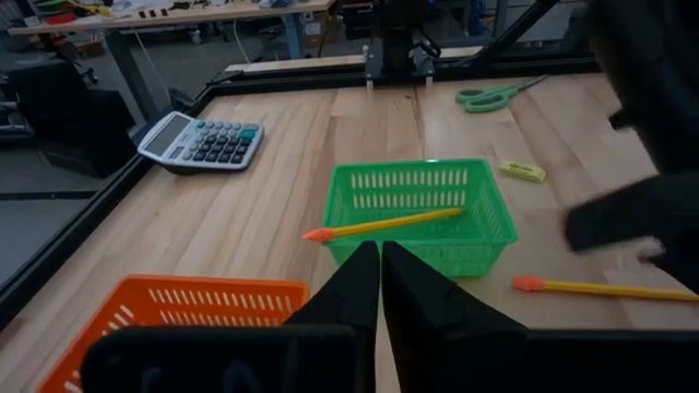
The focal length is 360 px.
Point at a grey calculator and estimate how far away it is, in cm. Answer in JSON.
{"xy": [192, 145], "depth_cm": 49.6}
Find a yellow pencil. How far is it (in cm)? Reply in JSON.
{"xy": [321, 235], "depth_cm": 28.0}
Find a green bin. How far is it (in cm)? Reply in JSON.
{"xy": [379, 190], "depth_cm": 37.3}
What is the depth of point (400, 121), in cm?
54.2
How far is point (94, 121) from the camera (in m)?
1.956
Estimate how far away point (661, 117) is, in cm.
16.3
